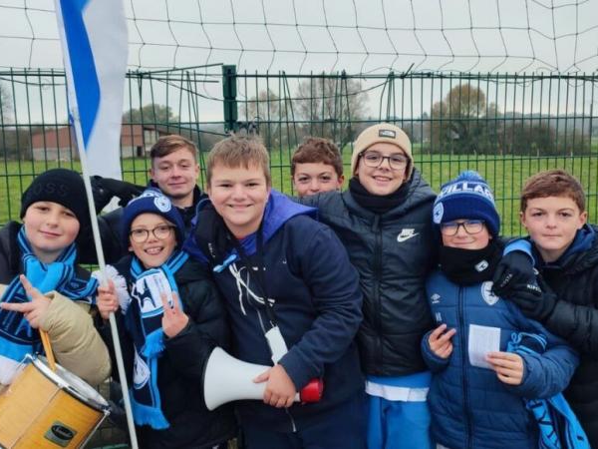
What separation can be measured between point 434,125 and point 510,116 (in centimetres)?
69

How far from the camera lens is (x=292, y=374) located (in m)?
2.30

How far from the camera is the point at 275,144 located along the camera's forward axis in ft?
14.4

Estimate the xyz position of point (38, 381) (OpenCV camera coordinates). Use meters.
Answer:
(-0.97, 0.58, 2.18)

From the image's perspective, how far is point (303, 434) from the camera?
250 cm

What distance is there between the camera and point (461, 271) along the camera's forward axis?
8.28 ft

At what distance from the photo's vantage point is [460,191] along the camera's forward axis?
2556 mm

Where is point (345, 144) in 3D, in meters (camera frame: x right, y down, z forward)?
(0.35, -0.61, 4.51)

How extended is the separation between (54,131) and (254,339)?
95.1 inches

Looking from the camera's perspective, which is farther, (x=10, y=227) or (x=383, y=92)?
(x=383, y=92)

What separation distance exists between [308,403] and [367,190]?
0.97 metres

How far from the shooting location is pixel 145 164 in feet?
13.5

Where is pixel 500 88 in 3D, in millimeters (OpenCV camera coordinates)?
(1607, -1084, 4762)

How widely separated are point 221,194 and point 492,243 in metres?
1.20

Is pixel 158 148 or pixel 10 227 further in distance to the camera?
pixel 158 148

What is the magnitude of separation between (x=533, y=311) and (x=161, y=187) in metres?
1.97

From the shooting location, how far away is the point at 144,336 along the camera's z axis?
2.54 meters

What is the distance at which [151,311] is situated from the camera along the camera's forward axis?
247 cm

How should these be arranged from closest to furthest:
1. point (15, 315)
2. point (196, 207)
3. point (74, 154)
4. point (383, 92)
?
point (15, 315) → point (196, 207) → point (383, 92) → point (74, 154)

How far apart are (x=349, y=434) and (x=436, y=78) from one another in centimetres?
283

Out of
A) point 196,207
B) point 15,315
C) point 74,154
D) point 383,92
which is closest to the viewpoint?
point 15,315

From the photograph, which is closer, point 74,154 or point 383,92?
point 383,92

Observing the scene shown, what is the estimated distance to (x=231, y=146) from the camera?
98.1 inches
